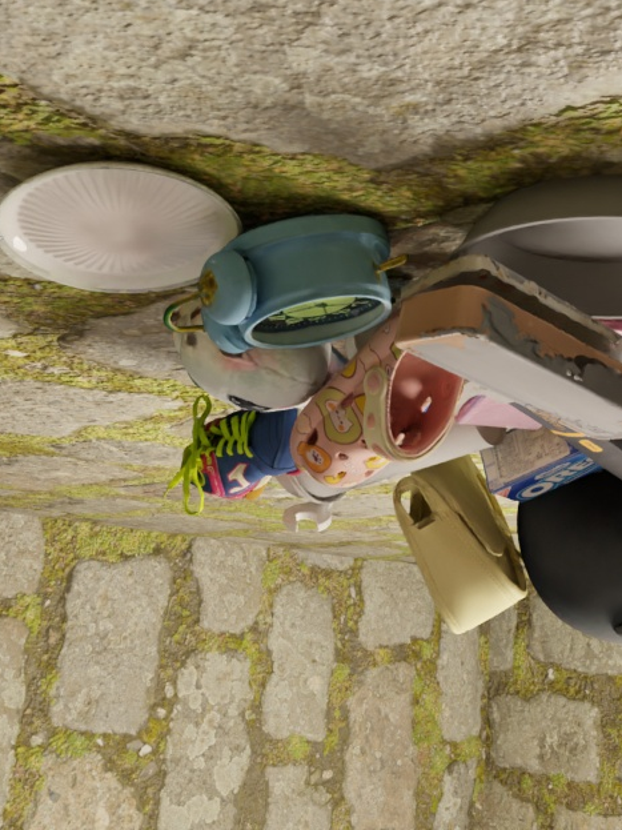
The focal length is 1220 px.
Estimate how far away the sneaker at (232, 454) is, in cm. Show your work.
Edge pixels: (177, 472), (296, 472)
True span across the line of sight ≈ 10.7 cm
Apparent span = 296 - 177 = 119 px
Distance = focal length * true span / apparent span = 1220 * 10.7 / 119 = 109.7 cm
